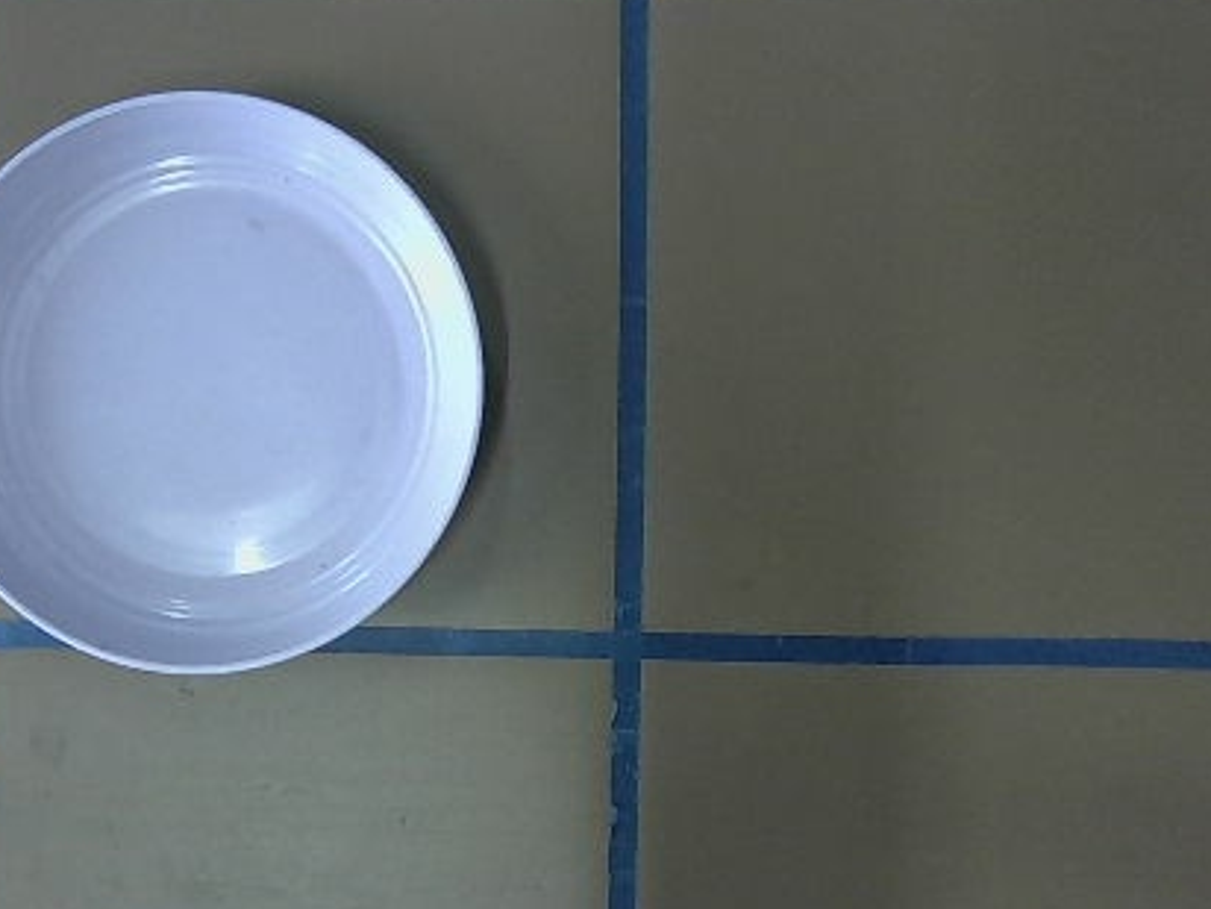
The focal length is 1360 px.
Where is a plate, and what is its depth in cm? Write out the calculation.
Pixel: (198, 354)
Edges: (195, 92), (195, 672)
Span in the image = 672 - 92 = 580 px
True span: about 19.6 cm
Depth = focal length * true span / span in the image = 1360 * 19.6 / 580 = 46.0 cm
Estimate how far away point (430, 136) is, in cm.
47.9
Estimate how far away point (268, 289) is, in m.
0.478
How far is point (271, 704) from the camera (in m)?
0.483
